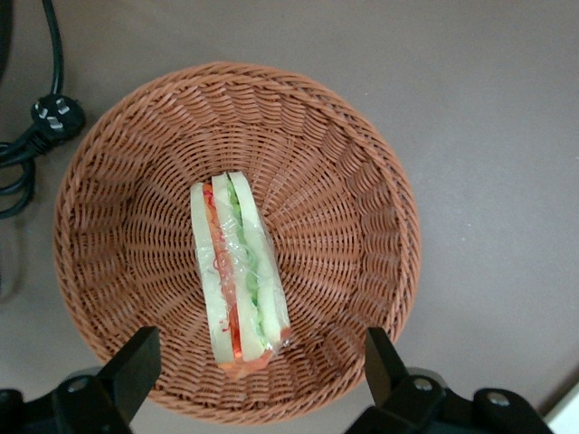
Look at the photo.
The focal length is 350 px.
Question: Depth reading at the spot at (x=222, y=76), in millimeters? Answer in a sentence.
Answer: In camera coordinates, the spot at (x=222, y=76) has a depth of 253 mm.

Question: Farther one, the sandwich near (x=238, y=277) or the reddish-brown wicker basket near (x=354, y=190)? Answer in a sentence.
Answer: Out of the sandwich near (x=238, y=277) and the reddish-brown wicker basket near (x=354, y=190), the one further from the camera is the reddish-brown wicker basket.

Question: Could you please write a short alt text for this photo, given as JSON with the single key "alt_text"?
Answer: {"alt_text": "A wrapped sandwich in a round wicker basket on a grey surface, with gripper fingers at the bottom edge and a black power cable at the upper left."}

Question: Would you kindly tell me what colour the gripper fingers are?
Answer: Black

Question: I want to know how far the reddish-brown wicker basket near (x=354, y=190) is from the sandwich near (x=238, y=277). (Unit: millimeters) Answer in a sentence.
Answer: The reddish-brown wicker basket near (x=354, y=190) and the sandwich near (x=238, y=277) are 129 mm apart.

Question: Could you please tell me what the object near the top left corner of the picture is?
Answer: A power cable with a plug

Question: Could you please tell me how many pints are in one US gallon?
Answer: 8 pints

